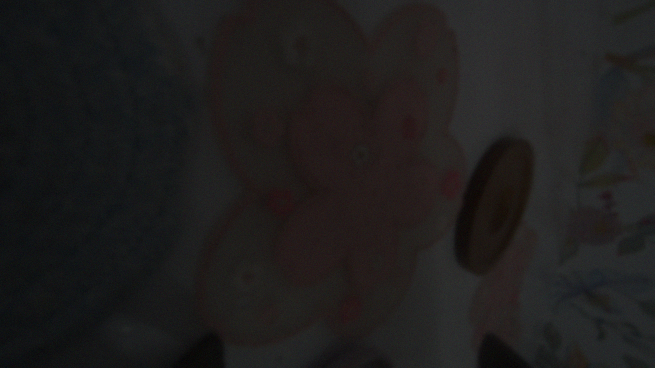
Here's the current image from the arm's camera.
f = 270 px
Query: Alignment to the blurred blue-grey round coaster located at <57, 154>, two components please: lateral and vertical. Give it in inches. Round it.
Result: Left by 2 inches; up by 3 inches.
